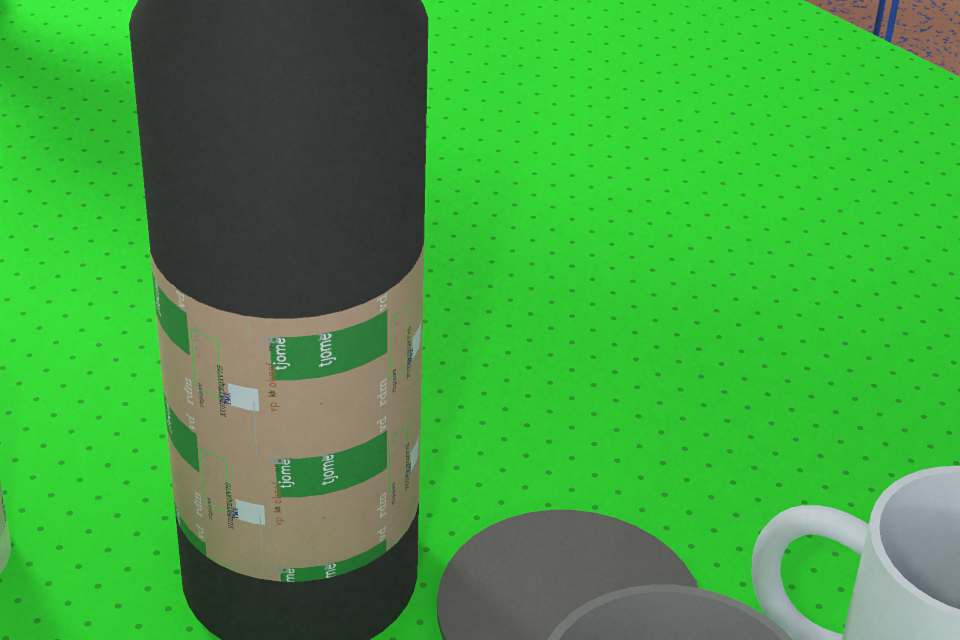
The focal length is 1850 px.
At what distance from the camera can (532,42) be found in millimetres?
999

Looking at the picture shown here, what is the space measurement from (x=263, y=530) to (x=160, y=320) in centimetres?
8.0

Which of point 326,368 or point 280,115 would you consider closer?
point 280,115

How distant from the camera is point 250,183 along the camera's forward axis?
529mm

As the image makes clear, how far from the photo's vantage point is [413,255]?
57.9cm

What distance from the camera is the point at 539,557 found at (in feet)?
2.28

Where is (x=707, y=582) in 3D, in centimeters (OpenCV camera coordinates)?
(8.5, 9.8, 69.3)

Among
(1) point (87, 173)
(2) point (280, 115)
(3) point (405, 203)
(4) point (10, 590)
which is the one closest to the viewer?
(2) point (280, 115)

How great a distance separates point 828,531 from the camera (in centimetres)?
60.5

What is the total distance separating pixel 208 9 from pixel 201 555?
214mm

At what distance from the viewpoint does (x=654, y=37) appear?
1008mm

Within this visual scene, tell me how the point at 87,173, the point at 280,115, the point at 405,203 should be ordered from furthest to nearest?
the point at 87,173 → the point at 405,203 → the point at 280,115

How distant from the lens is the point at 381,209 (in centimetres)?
55.0

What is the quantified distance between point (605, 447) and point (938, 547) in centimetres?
16.2

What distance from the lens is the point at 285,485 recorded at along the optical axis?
603mm

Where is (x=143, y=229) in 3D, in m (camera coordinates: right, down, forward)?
(-0.156, -0.042, 0.854)

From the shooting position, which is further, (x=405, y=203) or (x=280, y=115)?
(x=405, y=203)

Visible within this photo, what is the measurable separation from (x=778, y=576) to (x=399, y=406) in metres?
0.14

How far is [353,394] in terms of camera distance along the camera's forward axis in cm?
58.7

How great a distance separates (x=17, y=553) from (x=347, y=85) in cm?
27.0

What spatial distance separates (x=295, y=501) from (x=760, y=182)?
1.235 feet

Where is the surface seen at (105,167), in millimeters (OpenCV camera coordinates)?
(-181, -74, 892)
